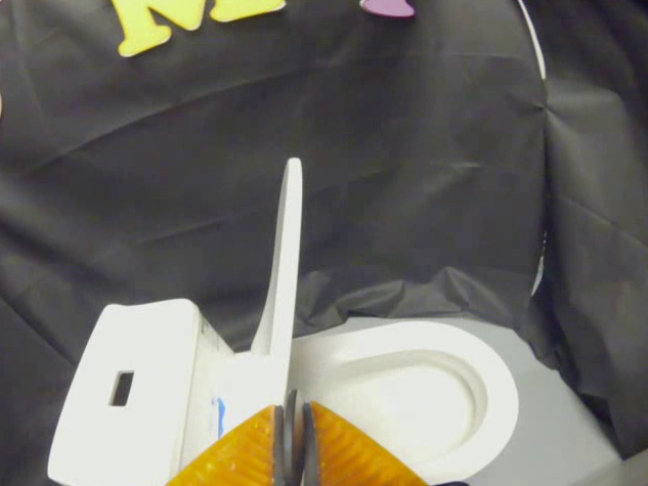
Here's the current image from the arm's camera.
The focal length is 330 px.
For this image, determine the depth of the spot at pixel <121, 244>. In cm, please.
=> About 88.3 cm.
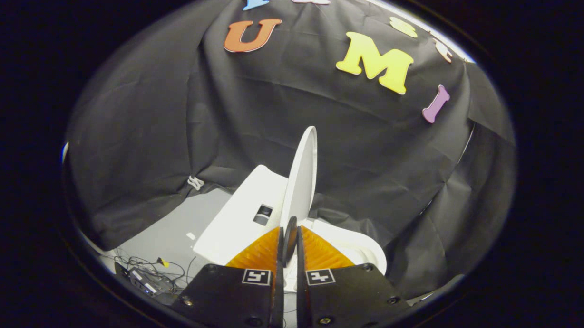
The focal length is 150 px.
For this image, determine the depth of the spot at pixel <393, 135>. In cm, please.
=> About 76.3 cm.
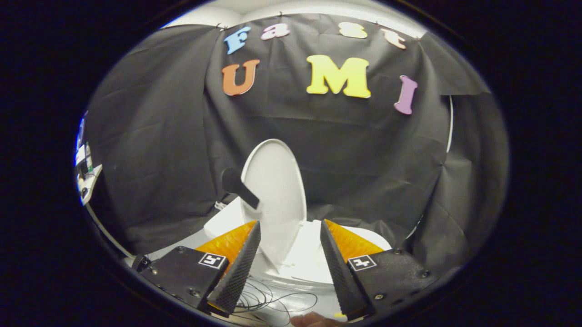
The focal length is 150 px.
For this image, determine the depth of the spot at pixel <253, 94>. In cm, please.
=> About 90.3 cm.
